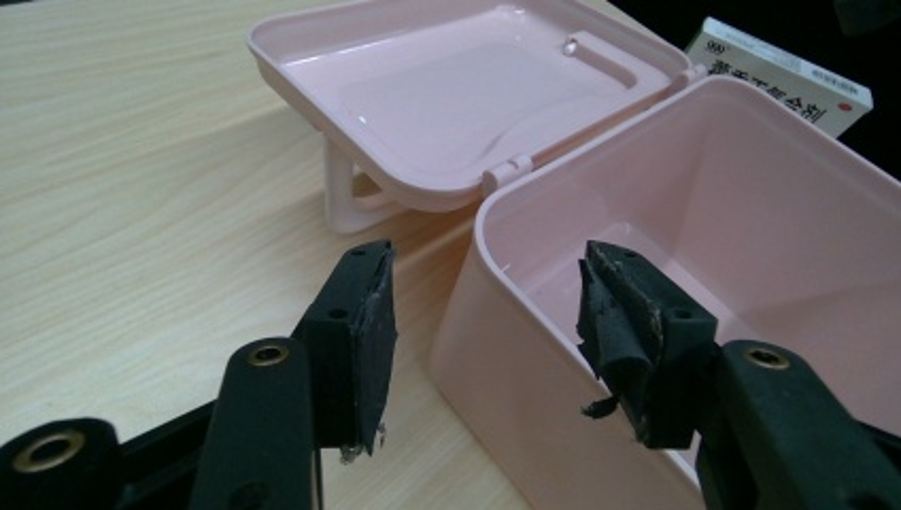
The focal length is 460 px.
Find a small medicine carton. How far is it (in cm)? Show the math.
Position in the image: (829, 100)
Opposite edges: (700, 34), (860, 117)
Size in the image = sqrt((860 - 700)^2 + (117 - 34)^2) = 180 px
Actual size: about 13.9 cm
Distance from the camera = focal length * actual size / size in the image = 460 * 13.9 / 180 = 35.5 cm
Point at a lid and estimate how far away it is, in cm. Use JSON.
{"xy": [455, 90], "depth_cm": 26.0}
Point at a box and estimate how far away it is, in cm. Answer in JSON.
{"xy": [557, 117], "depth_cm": 24.3}
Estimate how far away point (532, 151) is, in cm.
19.4
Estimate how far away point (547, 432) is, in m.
0.177
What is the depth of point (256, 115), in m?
0.342
